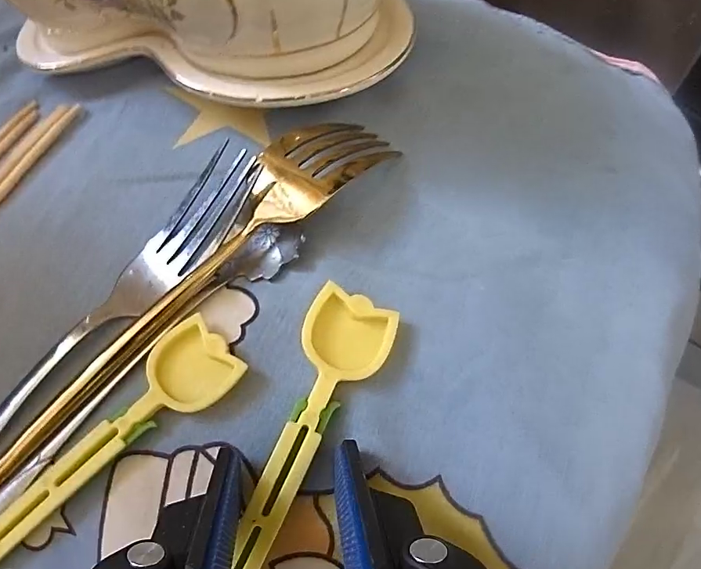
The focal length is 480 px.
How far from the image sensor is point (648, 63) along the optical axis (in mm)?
311

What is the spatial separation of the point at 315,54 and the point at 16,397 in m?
0.147

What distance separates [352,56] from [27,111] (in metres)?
0.146

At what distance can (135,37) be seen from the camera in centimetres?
16.3

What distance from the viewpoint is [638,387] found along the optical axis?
5.26 inches

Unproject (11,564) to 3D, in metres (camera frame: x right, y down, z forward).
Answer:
(-0.102, 0.084, 0.101)

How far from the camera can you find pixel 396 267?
0.147 metres

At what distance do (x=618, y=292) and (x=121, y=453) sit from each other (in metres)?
0.165

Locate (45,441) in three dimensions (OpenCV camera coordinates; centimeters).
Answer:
(-9.1, 4.5, 11.8)

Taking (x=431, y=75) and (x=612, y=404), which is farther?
(x=431, y=75)

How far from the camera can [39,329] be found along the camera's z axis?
134 millimetres

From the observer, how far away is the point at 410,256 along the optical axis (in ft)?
0.488

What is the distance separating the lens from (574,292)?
14.6 centimetres

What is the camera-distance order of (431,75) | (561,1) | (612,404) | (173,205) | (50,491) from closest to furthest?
1. (50,491)
2. (612,404)
3. (173,205)
4. (431,75)
5. (561,1)

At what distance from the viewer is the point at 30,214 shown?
15.3 cm

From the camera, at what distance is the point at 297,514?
116 millimetres

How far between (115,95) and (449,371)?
0.559 feet

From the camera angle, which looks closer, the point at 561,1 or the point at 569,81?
the point at 569,81

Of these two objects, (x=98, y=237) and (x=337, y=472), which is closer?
(x=337, y=472)

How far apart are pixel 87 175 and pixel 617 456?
0.207m

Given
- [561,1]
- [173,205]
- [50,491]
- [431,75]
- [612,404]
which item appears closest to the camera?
[50,491]

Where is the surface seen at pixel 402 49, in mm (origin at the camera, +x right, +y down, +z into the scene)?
(21, -86, 161)
